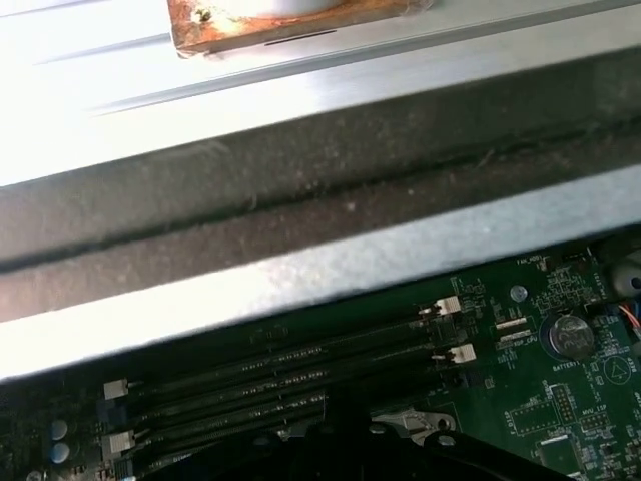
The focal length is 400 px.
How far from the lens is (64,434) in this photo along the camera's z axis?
0.165m

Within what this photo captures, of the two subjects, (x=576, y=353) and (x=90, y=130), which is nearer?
(x=576, y=353)

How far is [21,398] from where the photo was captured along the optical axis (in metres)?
0.175

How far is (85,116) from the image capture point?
23.0cm

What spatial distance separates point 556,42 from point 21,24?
33.1cm

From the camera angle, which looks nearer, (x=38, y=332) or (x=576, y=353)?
(x=38, y=332)

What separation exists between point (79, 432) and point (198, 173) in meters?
0.186

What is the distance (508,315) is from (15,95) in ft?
0.983

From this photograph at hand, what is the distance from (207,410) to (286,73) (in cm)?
18.8

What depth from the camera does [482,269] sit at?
0.625ft

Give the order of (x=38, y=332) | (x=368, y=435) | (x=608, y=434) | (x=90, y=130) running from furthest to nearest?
(x=90, y=130) → (x=608, y=434) → (x=368, y=435) → (x=38, y=332)

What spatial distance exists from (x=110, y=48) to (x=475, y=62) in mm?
222

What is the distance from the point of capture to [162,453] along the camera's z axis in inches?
6.58

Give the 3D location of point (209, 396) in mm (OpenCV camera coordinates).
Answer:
(-49, 67, 174)

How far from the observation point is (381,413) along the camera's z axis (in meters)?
0.173

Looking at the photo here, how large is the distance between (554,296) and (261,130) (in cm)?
19.2

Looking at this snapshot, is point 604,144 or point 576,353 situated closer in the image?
point 604,144

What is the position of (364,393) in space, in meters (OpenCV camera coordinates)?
(0.019, 0.065, 0.175)

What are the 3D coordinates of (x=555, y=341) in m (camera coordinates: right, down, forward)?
(0.106, 0.043, 0.177)

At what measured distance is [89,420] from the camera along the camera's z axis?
0.569ft

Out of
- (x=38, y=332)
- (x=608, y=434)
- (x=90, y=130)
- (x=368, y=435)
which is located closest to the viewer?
(x=38, y=332)

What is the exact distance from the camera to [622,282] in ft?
0.605

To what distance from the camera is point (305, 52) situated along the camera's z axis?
23.8cm
